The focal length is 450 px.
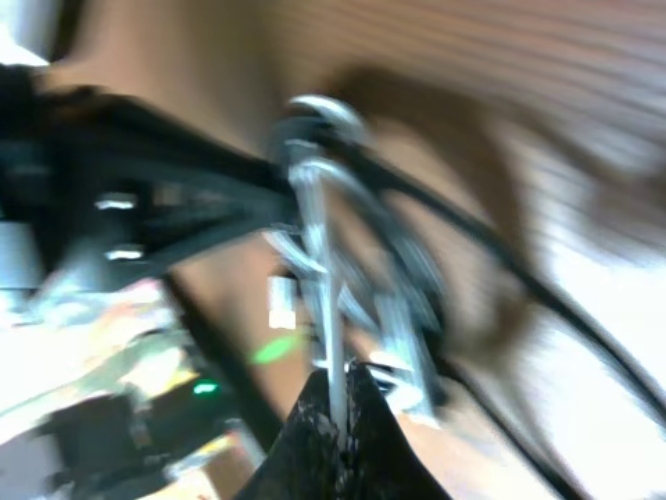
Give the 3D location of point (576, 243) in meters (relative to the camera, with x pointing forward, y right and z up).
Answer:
(0.099, 0.054, 0.001)

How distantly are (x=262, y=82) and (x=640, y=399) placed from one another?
0.166 meters

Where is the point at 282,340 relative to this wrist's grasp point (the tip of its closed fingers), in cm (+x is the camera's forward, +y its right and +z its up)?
(20.2, -3.2, -2.5)

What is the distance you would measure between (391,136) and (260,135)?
90mm

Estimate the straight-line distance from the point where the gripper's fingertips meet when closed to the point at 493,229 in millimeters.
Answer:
62

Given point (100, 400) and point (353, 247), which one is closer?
point (353, 247)

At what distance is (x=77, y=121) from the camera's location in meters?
0.160

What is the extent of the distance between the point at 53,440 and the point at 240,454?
15.5 centimetres

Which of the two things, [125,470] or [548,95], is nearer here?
[548,95]

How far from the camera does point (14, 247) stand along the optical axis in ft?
0.483

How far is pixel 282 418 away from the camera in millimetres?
380

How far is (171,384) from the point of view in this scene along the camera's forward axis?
44.0 centimetres

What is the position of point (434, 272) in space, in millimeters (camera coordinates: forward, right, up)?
(143, 32, -7)

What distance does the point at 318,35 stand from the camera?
144mm

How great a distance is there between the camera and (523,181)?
10.4 centimetres

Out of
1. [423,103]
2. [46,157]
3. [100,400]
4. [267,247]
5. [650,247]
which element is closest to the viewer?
[650,247]

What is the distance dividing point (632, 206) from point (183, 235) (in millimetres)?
150

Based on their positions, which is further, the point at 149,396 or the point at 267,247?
the point at 149,396

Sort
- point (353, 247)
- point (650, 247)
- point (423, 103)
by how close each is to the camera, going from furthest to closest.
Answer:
point (353, 247) → point (423, 103) → point (650, 247)

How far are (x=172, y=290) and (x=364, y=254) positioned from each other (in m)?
0.391

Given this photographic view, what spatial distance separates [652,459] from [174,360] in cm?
46.5

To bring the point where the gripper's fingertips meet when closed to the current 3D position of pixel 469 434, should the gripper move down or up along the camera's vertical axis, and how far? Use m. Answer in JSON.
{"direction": "down", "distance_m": 0.032}

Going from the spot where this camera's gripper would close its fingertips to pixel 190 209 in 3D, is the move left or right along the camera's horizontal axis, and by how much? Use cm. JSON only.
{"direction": "left", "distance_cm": 5.5}

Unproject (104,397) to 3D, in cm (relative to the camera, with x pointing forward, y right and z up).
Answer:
(41.1, -21.0, -13.6)

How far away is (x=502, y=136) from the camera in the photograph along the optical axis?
0.341ft

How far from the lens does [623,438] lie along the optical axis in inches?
4.28

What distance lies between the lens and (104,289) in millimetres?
176
